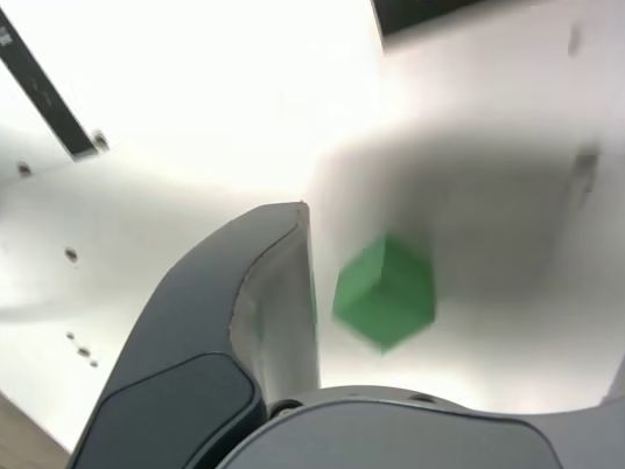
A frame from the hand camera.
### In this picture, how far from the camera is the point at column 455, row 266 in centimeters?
About 26.2 centimetres from the camera.

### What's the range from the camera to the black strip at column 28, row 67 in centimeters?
Estimated at 23.6 centimetres.

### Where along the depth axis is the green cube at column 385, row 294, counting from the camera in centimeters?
23.4 centimetres.

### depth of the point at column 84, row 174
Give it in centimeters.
Looks like 27.2 centimetres.

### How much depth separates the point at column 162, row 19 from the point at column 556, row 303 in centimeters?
Looks like 5.5 centimetres.

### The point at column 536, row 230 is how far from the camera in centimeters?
It's 23.9 centimetres away.

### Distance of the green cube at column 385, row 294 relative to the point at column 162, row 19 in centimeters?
approx 17.0 centimetres

